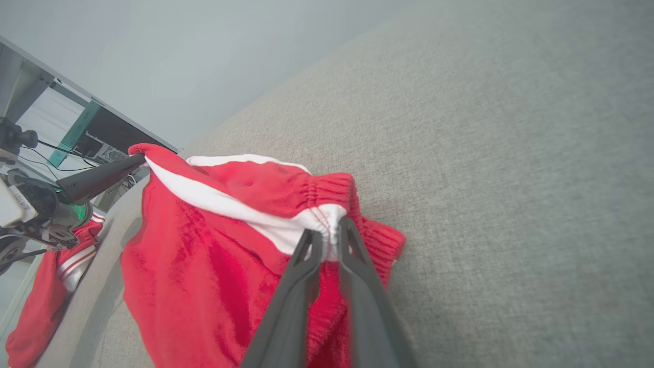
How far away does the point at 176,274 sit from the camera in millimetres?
176

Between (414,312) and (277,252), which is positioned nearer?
(414,312)

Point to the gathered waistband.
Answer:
(329, 191)

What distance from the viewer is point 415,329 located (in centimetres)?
10.4

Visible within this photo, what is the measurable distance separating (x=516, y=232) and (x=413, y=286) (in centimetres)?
4.7

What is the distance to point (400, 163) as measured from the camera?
0.476ft

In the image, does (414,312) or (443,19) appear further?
(443,19)

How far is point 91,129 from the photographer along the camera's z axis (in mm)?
1252

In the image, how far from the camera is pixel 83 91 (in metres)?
0.689

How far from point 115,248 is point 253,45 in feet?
1.611

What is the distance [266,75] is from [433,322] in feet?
2.189

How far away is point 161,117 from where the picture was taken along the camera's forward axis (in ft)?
2.503

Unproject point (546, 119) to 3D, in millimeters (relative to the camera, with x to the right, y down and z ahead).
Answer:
(102, -40, 113)

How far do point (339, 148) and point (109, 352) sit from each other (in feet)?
0.947

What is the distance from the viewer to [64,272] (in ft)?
1.247

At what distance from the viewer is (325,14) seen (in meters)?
0.497

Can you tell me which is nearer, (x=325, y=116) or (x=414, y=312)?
(x=414, y=312)

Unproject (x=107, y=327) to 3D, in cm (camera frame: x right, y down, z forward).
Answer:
(-23.4, 12.9, 26.0)
